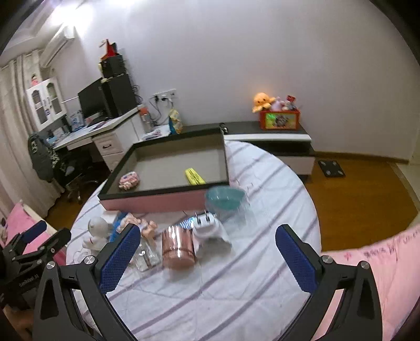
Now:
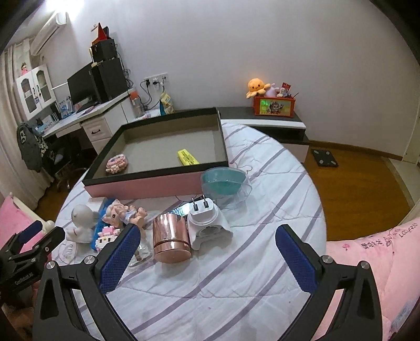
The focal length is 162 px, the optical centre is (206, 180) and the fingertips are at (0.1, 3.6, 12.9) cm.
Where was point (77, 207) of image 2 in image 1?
[93, 219]
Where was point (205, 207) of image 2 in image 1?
[207, 221]
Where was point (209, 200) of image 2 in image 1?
[210, 216]
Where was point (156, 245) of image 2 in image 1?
[164, 253]
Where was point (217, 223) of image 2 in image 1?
[218, 235]
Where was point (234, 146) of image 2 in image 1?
[237, 165]
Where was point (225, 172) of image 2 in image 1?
[226, 190]
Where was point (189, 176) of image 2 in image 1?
[195, 194]
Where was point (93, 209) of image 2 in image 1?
[108, 221]
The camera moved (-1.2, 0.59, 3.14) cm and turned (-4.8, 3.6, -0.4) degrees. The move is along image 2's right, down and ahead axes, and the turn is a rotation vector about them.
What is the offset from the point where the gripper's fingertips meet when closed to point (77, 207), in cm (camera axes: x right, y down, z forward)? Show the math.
Match in image 1: (93, 219)
Lens distortion: too large to triangulate
Depth by eye: about 20.6 cm
Right of the camera: about -21.8 cm
Down from the camera: about 4.6 cm
Offset = (right, down, depth) - fingertips = (-21.8, 4.6, 20.6) - (0.1, 3.6, 12.9) = (-21.9, 1.0, 7.7) cm
Would closing now pinch that exact spot? no
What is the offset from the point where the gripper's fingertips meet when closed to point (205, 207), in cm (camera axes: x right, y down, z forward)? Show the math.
Match in image 1: (207, 221)
Lens distortion: small
With the camera's turn undone = (207, 221) rotated by (4.8, -3.6, 0.4) degrees = (197, 207)
Shift in x = 197 - 205 = -8 px, too small to triangulate
Depth by eye: about 18.4 cm
Right of the camera = (x - centre x) * depth / focal length = (205 - 206) * 18.4 / 162 = -0.1 cm
Down from the camera = (y - centre y) * depth / focal length = (207 - 180) * 18.4 / 162 = 3.1 cm
Offset = (right, down, depth) - fingertips = (-0.1, 3.1, 18.4) - (0.1, 3.6, 12.9) = (-0.2, -0.5, 5.5) cm
Would closing now pinch that exact spot? no
